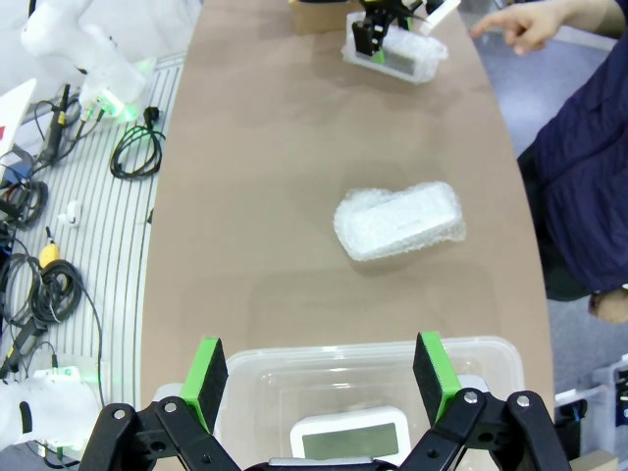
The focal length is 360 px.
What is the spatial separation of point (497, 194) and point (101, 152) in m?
0.90

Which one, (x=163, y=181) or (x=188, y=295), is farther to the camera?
(x=163, y=181)

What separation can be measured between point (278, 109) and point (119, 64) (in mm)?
514

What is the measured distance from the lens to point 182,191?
560mm

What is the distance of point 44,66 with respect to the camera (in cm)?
163.6

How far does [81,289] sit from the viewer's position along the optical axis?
0.67m

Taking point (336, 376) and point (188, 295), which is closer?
point (336, 376)

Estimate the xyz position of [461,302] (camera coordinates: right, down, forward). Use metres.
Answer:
(0.197, 0.080, 0.447)

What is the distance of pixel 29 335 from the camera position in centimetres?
62.6

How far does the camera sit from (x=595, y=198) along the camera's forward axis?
46.2 centimetres

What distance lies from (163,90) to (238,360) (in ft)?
2.56

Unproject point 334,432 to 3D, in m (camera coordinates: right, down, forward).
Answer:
(0.023, 0.218, 0.372)

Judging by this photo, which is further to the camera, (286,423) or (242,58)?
(242,58)

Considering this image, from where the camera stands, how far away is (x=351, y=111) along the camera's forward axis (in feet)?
1.85

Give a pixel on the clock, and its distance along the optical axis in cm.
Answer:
(348, 438), 36.8 cm

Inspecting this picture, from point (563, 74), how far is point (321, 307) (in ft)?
7.16

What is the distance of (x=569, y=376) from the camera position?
111.6 centimetres

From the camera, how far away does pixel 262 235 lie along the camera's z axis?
515 mm
